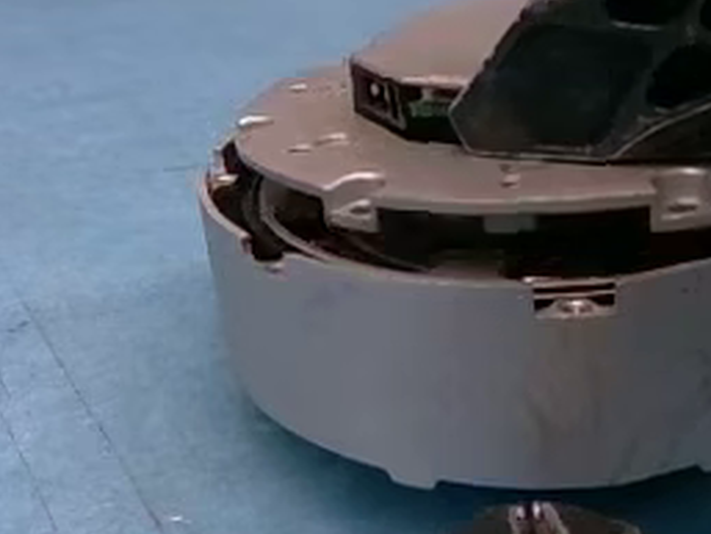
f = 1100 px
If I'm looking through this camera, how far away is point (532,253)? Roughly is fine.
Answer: 0.12 meters
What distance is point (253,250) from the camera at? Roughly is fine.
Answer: 0.13 meters
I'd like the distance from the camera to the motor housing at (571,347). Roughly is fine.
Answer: 0.12 meters
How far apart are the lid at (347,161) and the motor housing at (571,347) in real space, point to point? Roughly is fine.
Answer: 0.03 meters
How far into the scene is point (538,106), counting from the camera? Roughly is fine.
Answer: 0.12 meters
